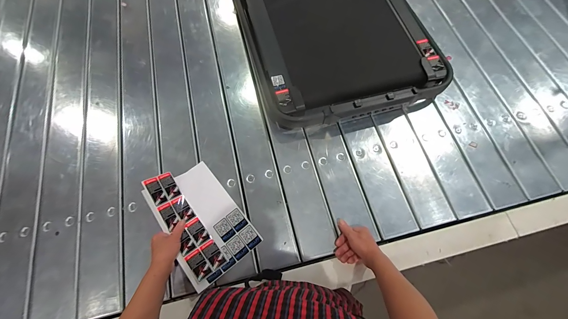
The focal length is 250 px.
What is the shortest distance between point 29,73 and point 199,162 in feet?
2.147

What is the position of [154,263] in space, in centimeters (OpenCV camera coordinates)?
(-26.2, 20.9, 50.9)

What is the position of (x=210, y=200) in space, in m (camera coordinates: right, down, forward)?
(-0.186, 0.103, 0.637)

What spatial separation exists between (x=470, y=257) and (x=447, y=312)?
11.86 inches

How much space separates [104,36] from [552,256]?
90.04 inches

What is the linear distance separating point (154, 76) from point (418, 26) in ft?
2.779

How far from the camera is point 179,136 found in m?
0.716

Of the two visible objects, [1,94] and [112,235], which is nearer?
[112,235]

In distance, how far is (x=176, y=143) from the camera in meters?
0.707

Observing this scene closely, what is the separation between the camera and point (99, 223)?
619mm

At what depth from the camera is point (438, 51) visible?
0.760m

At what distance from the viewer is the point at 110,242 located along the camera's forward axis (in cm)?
60.2

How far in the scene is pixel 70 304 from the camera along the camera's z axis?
1.829ft

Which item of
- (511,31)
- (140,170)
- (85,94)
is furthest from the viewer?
(511,31)

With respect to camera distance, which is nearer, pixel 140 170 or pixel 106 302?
pixel 106 302

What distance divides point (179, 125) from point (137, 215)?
0.875 feet

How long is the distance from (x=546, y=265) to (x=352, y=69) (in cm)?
154.3

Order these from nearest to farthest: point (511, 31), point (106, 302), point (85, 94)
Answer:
point (106, 302) → point (85, 94) → point (511, 31)

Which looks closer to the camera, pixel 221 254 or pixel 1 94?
pixel 221 254

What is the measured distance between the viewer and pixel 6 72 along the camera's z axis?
32.35 inches

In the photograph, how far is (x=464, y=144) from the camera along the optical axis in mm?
717

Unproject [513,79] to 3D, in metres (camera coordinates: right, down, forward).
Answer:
(0.741, -0.257, 0.817)

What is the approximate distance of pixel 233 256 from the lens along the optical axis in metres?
0.589
